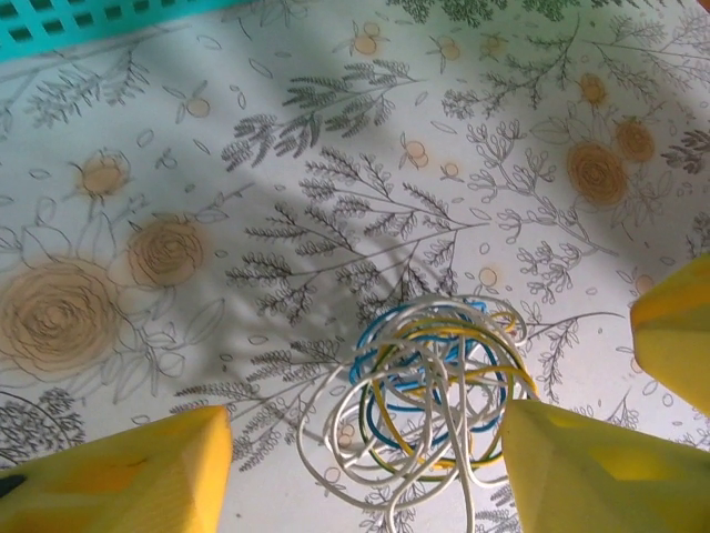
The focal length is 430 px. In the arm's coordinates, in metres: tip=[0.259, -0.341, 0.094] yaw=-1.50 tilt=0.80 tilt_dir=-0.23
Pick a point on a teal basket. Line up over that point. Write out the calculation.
Teal basket: pixel (36, 27)
Spot straight below the gripper: (307, 417)
Error right in the image ≈ -0.105 m
Error up in the image ≈ 0.132 m
Image right, in the arm's axes = (cos(yaw), sin(yaw)) = (cos(-1.50), sin(-1.50)) = (0.071, -0.997)
Image up, in the arm's axes = (-sin(yaw), cos(yaw)) = (0.997, 0.071)
Move = error right × image right + error up × image up = -0.105 × (0.071, -0.997) + 0.132 × (0.997, 0.071) = (0.124, 0.114) m
New position = tip + move = (0.259, -0.341) + (0.124, 0.114) = (0.383, -0.227) m
Distance to move = √(0.124² + 0.114²) = 0.168 m
Lined up before moving (within 0.02 m)? 0.168 ≥ 0.02, so no
